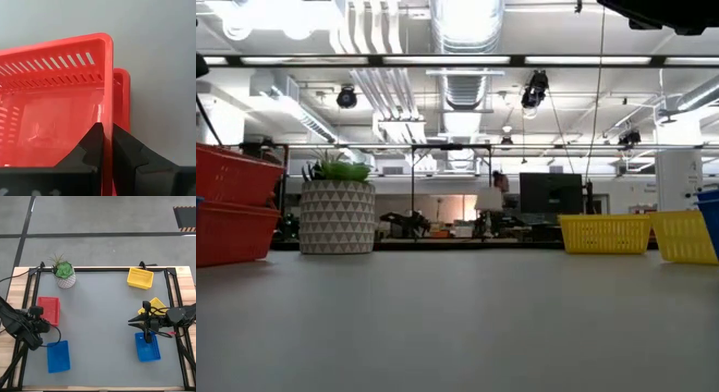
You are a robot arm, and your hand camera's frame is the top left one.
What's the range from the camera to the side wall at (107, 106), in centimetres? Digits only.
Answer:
9.5
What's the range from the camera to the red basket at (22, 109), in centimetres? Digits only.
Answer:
18.0
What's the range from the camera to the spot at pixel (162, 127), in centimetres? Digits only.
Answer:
19.6
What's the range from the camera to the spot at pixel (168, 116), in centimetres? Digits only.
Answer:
19.4
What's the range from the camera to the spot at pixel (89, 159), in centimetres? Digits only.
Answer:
6.2
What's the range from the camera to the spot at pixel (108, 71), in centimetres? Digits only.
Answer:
10.0
